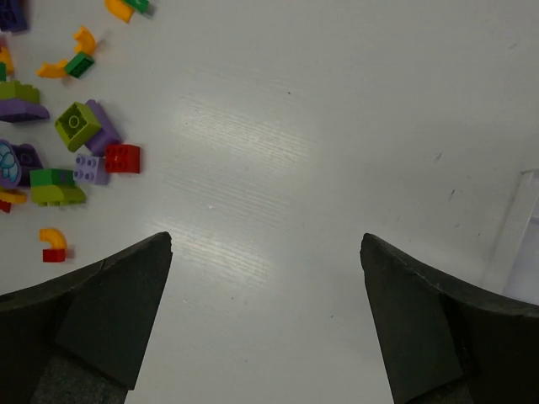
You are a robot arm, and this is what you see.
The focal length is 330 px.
Printing this photo line by line beginning at the top, would the purple rounded brick at (107, 136) start printing earlier than the small green brick at (82, 61)? No.
If the next step is backing off from the purple rounded brick at (107, 136), which way, left or right in the camera image, should the gripper head? Right.
